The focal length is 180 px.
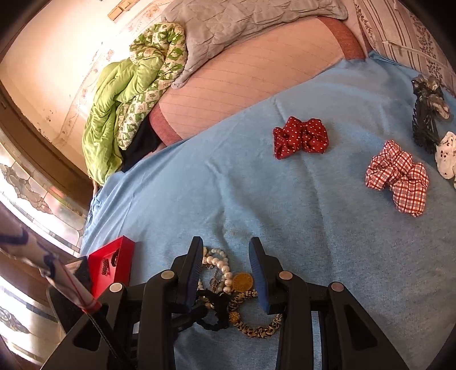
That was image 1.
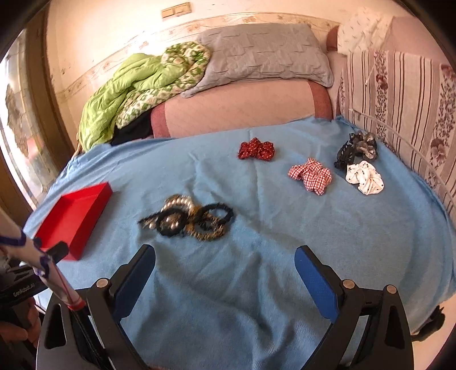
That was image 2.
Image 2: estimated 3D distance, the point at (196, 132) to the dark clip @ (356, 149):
59.3 cm
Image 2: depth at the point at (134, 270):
7.7 cm
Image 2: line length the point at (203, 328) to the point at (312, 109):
78.4 cm
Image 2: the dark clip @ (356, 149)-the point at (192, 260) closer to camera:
The point at (192, 260)
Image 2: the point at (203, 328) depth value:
14.7 cm
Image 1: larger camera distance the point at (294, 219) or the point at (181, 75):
The point at (181, 75)
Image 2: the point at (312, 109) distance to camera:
59.9 cm
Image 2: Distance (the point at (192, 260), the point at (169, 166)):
31.7 cm
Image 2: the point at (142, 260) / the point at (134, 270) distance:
1.2 cm
